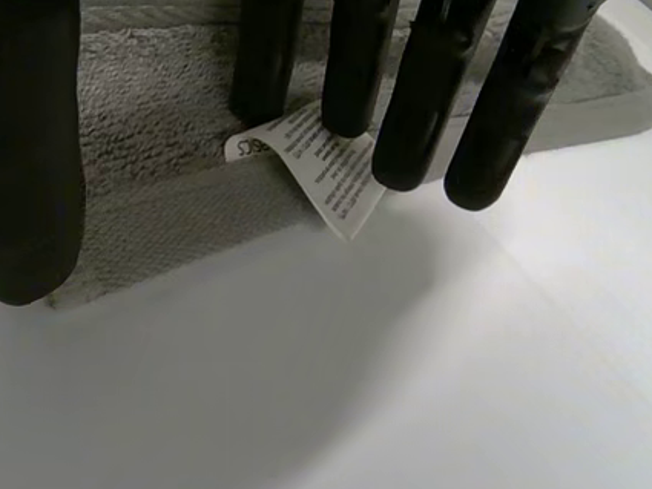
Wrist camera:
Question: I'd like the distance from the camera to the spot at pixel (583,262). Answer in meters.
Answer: 0.21 meters

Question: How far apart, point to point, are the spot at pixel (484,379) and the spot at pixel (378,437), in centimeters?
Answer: 4 centimeters

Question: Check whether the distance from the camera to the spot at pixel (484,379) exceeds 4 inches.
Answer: Yes

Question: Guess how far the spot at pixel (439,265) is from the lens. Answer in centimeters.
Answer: 17 centimeters

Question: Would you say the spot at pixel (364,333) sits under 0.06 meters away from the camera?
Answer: No

